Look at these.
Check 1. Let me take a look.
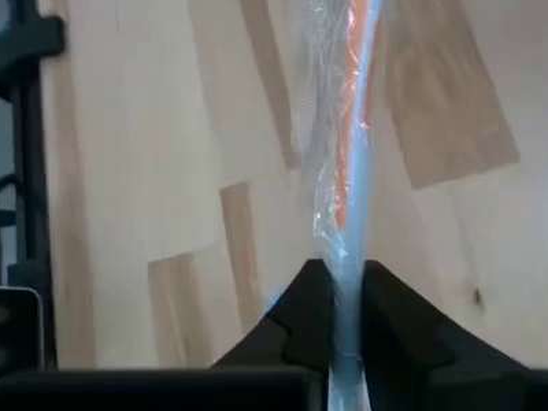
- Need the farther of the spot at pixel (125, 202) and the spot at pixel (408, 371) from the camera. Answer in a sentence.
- Of the spot at pixel (125, 202) and the spot at pixel (408, 371), the more remote from the camera is the spot at pixel (125, 202).
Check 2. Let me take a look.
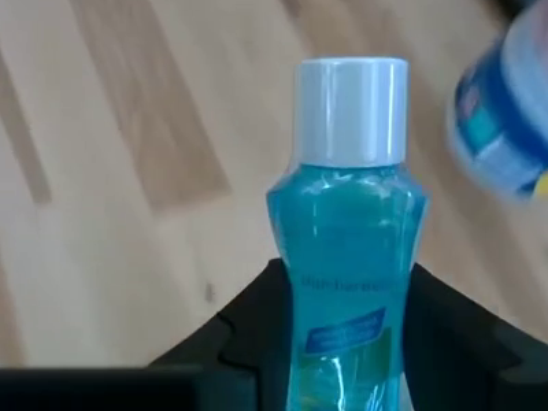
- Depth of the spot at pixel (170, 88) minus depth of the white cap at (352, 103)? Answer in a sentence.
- Seen from the camera, the spot at pixel (170, 88) lies further off than the white cap at (352, 103) by about 19 centimetres.
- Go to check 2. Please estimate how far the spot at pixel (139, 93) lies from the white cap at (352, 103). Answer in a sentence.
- The Euclidean distance from the spot at pixel (139, 93) to the white cap at (352, 103) measures 21 centimetres.
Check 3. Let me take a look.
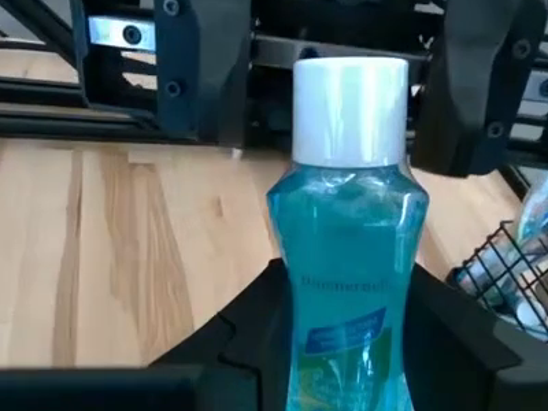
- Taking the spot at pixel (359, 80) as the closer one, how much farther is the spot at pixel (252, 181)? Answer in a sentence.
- From the camera, the spot at pixel (252, 181) is more distant than the spot at pixel (359, 80) by 43 centimetres.
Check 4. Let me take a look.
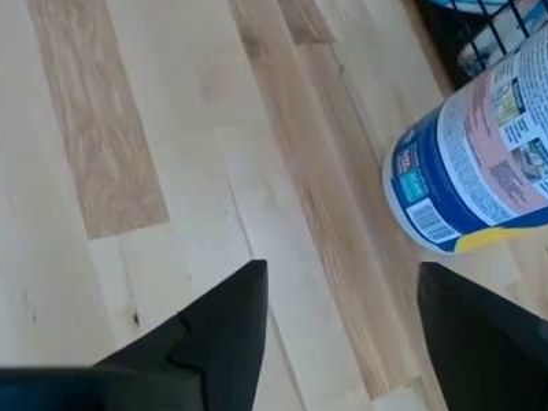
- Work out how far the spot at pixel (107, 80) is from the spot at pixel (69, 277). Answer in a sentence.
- The spot at pixel (69, 277) lies at a distance from the spot at pixel (107, 80) of about 12 centimetres.
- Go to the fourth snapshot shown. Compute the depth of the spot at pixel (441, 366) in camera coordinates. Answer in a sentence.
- The camera depth at the spot at pixel (441, 366) is 9 centimetres.
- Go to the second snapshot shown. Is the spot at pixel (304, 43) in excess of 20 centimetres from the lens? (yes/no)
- Yes
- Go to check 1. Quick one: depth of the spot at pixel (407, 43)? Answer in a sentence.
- The picture puts the spot at pixel (407, 43) at a depth of 21 centimetres.
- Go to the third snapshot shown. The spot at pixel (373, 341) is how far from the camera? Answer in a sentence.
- The spot at pixel (373, 341) lies at roughly 9 centimetres from the camera.
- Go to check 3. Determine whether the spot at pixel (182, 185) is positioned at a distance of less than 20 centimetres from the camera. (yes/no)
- No
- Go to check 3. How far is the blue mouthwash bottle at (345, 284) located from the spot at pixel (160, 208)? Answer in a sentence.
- Going straight from the blue mouthwash bottle at (345, 284) to the spot at pixel (160, 208) covers 38 centimetres.
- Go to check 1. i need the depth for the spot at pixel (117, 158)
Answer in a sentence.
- The range from the camera to the spot at pixel (117, 158) is 24 centimetres.
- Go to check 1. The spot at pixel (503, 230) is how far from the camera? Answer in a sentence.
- The spot at pixel (503, 230) is at a depth of 17 centimetres.
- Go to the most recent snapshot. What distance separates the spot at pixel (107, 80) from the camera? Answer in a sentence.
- As far as I can tell, the spot at pixel (107, 80) is 29 centimetres from the camera.
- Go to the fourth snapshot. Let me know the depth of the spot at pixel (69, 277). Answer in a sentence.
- Looking through the camera, the spot at pixel (69, 277) is about 24 centimetres away.
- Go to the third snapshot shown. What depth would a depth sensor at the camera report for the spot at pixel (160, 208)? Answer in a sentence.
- The spot at pixel (160, 208) is at a depth of 45 centimetres.
